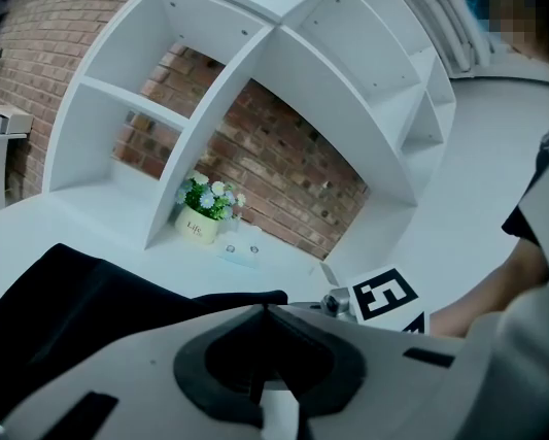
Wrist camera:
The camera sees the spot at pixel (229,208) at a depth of 0.421 m.
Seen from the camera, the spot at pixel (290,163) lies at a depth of 0.595 m.
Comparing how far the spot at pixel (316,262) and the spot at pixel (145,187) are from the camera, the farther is the spot at pixel (316,262).
